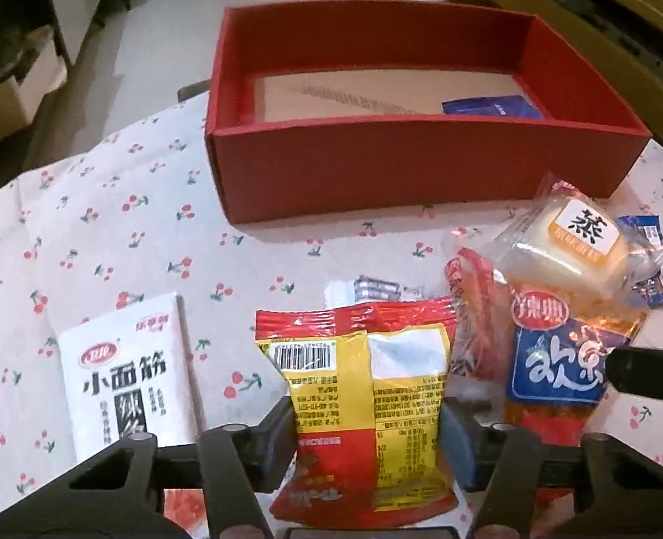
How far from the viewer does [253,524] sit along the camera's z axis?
6.0 cm

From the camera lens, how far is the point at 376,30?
13.15 inches

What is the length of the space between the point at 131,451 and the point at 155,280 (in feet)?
0.54

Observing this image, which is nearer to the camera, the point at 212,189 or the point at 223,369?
the point at 223,369

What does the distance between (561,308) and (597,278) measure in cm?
5.3

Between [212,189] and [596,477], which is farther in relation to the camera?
[212,189]

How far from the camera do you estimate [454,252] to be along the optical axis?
247mm

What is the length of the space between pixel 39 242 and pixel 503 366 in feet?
0.94

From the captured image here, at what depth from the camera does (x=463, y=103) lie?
0.32 metres

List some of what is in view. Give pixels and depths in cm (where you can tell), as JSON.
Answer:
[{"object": "small blue packet", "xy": [489, 107]}, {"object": "white packet", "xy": [125, 376], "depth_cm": 18.7}, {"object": "red box", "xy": [420, 173], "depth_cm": 24.4}]

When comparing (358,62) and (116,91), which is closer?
(358,62)

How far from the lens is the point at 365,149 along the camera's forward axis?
0.734 ft

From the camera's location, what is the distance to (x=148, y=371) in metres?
0.19

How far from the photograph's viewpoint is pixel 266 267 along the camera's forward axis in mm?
240

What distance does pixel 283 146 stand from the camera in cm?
21.4

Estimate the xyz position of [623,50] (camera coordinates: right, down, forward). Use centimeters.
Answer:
(33.9, -27.6, 38.3)

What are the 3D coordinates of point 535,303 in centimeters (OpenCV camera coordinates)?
(8.4, 1.3, 16.5)

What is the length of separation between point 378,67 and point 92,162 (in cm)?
25.5
